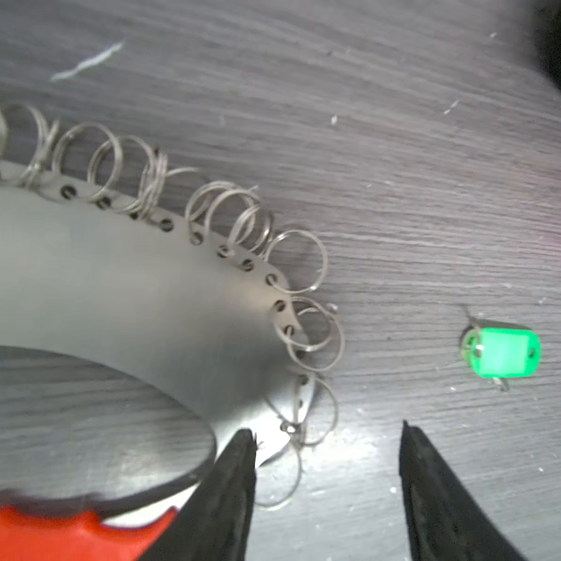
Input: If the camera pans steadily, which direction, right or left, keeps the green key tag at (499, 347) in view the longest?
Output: right
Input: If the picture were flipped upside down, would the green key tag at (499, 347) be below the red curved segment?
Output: yes
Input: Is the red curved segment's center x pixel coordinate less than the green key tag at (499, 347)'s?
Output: yes
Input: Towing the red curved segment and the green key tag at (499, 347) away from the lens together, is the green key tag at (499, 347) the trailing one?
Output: no
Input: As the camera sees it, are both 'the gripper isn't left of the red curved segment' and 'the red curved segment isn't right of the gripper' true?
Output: yes
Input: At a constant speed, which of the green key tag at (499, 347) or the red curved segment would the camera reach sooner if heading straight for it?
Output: the red curved segment
